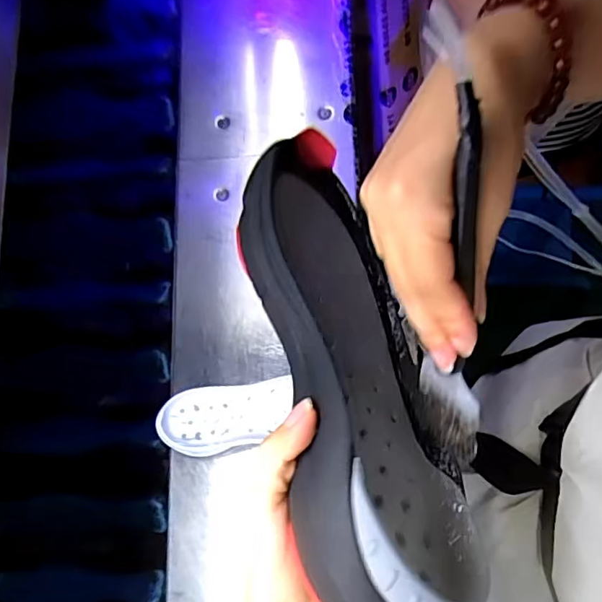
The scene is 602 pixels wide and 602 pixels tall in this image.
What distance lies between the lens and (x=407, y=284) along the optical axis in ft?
0.79

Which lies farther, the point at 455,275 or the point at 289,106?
the point at 289,106

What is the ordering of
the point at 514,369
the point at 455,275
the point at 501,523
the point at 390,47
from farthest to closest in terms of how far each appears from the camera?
the point at 390,47, the point at 514,369, the point at 501,523, the point at 455,275

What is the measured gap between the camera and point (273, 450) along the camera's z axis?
0.24 metres

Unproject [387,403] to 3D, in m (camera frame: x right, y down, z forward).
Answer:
(0.049, 0.059, 0.304)

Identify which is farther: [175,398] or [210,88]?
[210,88]

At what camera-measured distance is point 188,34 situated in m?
0.83

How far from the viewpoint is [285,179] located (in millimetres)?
361

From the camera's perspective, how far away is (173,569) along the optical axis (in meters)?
0.59

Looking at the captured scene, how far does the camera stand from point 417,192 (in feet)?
0.73

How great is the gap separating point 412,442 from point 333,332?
76mm

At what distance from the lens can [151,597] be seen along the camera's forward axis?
2.046 feet

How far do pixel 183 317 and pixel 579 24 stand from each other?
52.8 cm

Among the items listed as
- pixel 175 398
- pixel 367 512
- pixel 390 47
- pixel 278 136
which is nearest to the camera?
pixel 367 512

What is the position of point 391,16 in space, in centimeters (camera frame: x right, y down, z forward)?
(15.3, -44.7, 98.3)

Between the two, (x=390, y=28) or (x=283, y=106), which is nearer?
(x=283, y=106)

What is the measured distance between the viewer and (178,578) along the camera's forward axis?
0.59 meters

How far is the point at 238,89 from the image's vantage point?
808 millimetres

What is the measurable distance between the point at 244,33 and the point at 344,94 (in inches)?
6.16

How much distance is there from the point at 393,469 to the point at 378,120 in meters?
0.78

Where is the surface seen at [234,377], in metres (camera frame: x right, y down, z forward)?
(-0.077, 0.095, 0.667)

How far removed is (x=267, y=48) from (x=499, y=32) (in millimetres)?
633

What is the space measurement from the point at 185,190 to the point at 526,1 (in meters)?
0.57
